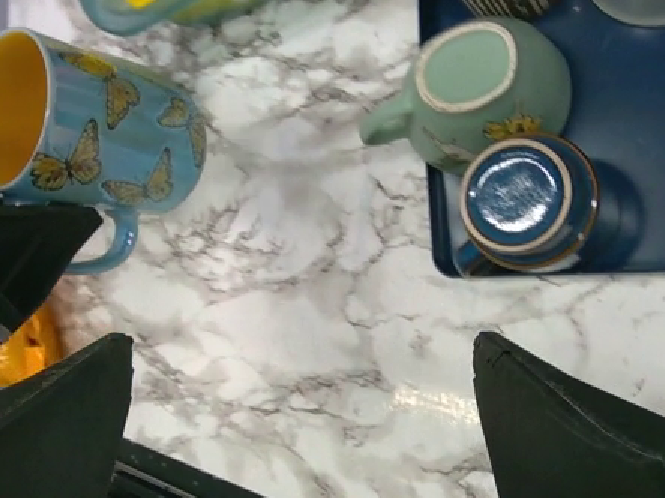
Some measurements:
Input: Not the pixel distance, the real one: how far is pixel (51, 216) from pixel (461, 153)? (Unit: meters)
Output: approximately 0.225 meters
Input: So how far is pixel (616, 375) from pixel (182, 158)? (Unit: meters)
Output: approximately 0.274 meters
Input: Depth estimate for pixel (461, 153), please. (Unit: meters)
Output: approximately 0.318 meters
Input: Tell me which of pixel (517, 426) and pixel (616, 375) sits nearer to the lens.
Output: pixel (517, 426)
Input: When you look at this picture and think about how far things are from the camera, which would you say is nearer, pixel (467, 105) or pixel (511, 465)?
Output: pixel (511, 465)
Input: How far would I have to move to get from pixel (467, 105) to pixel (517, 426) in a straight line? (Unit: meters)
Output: approximately 0.206 meters
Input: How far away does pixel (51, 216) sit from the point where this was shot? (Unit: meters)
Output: approximately 0.319 meters
